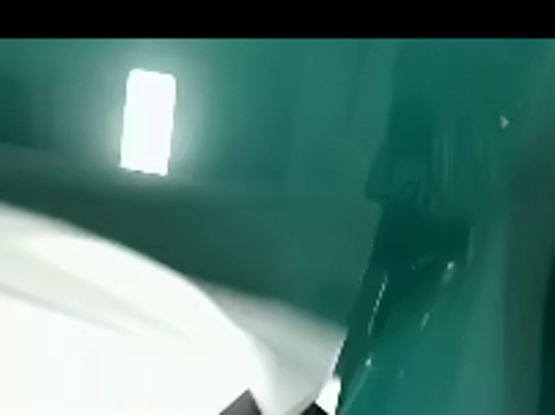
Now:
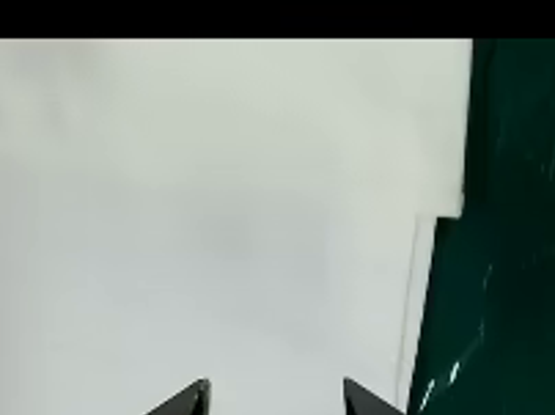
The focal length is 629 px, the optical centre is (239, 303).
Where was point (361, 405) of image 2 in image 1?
on the gripper
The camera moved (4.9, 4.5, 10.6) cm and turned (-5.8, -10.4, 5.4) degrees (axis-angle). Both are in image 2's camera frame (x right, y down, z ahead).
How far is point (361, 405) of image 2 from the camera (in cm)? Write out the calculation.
Match in image 1: it moves with the camera, so can't triangulate
Estimated depth ~ 15.7 cm
